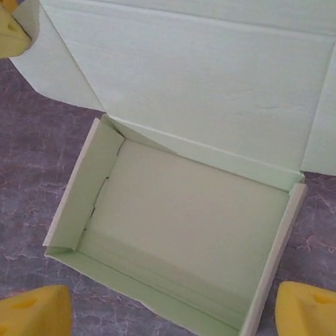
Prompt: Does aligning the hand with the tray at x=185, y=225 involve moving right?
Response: yes

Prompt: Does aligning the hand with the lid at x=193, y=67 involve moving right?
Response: yes

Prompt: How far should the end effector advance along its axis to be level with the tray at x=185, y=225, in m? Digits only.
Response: 0.142

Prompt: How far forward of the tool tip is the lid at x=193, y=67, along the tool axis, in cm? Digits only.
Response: 9.1

